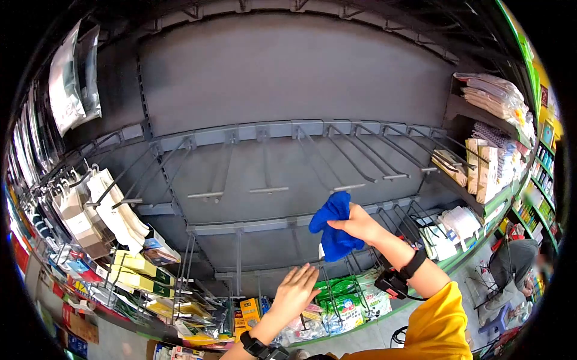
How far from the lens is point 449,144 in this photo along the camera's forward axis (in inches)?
16.93

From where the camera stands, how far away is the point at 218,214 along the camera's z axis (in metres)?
0.508

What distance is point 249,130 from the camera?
1.190 feet

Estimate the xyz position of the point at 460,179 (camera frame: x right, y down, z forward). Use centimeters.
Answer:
(58.9, -0.6, 41.9)

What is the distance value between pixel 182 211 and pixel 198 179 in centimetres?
15.3

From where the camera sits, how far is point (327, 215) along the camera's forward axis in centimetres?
36.7

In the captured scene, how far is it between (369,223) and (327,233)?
10.2cm

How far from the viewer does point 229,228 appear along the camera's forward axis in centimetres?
53.1

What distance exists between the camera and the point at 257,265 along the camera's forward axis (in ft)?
2.313

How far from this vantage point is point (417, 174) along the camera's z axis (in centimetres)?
61.0

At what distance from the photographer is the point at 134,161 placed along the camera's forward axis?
1.104 ft

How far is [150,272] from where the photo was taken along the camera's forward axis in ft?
1.169

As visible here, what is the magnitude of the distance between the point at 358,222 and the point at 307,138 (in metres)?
0.207

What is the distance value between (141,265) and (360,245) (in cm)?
53.0

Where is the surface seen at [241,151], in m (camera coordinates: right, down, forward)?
(-0.099, -0.066, 0.397)

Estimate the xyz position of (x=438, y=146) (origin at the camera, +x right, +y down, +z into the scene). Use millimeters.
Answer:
(501, -115, 450)
